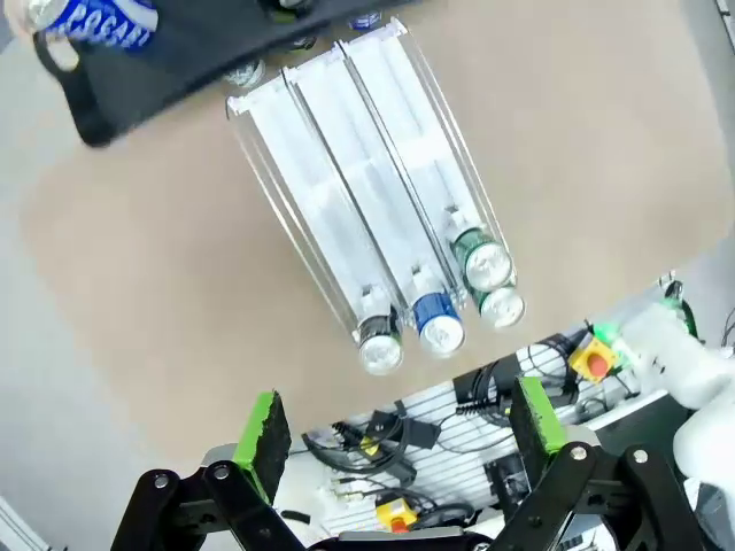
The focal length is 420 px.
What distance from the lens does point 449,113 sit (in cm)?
50.0

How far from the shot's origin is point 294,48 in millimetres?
453

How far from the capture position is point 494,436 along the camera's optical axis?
33.41 inches

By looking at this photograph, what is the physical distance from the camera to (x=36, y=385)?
1035 millimetres

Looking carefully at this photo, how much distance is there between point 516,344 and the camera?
2.003ft

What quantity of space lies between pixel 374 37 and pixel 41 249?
2.088 feet

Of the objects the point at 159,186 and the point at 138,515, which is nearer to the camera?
the point at 138,515

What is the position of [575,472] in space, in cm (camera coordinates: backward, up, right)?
(-8.2, -4.5, 5.0)

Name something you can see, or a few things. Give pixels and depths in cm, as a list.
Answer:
- rack (379,207): 53.6 cm

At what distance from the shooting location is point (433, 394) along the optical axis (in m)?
0.814

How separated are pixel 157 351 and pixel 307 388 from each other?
257 millimetres

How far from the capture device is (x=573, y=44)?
18.11 inches

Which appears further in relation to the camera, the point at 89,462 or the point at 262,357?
the point at 89,462

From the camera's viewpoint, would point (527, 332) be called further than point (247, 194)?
Yes

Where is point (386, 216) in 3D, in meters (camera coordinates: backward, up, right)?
(-0.540, 0.083, 0.027)

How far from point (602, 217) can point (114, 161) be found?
0.723 meters

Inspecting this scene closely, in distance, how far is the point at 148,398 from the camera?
66.2 cm

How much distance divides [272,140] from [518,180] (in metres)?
0.329
